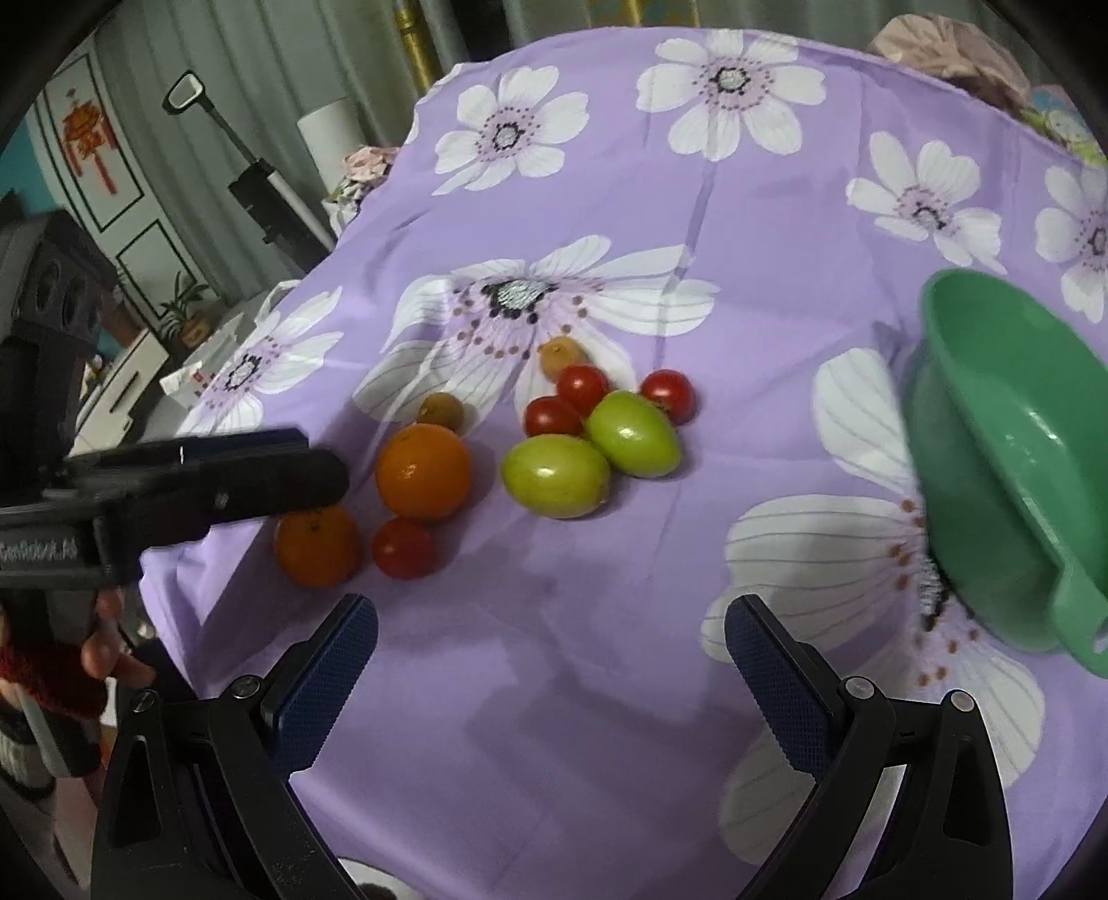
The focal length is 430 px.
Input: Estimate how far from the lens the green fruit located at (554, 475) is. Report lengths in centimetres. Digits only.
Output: 17.2
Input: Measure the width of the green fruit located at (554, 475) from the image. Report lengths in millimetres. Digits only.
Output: 48
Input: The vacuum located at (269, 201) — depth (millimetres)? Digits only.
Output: 908
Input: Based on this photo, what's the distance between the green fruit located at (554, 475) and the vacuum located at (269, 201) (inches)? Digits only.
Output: 56.4
